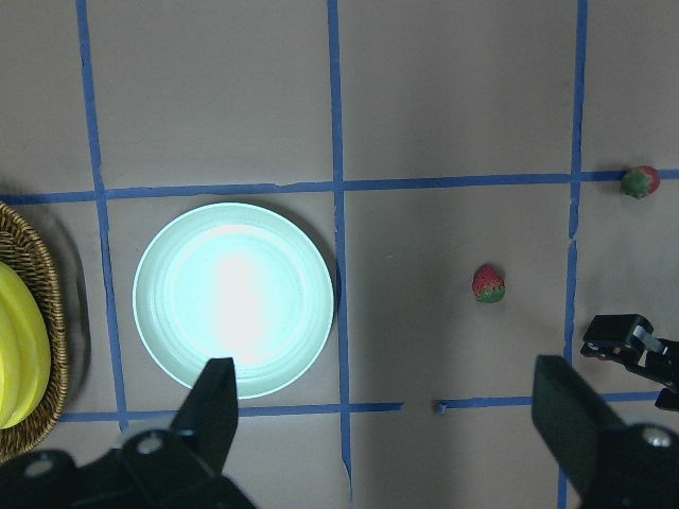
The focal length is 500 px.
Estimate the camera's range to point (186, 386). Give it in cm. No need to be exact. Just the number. 51
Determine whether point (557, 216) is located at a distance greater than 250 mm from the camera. Yes.
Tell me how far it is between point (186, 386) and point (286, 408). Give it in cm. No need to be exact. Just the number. 11
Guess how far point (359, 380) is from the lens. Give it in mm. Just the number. 524
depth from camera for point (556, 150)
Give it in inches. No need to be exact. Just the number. 19
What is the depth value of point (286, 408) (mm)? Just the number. 528
